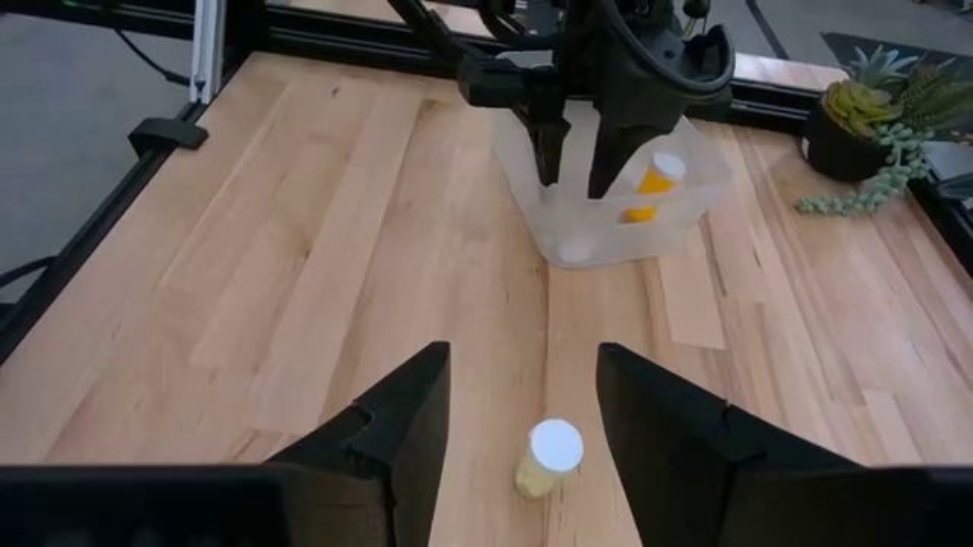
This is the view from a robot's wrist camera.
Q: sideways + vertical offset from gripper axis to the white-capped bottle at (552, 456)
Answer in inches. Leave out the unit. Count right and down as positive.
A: [0.9, 4.3]
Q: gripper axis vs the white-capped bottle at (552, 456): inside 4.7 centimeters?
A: No
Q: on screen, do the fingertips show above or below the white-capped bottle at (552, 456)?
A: Above
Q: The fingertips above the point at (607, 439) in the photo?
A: Yes
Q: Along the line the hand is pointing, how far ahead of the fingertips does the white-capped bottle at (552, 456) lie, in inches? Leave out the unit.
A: 3.8
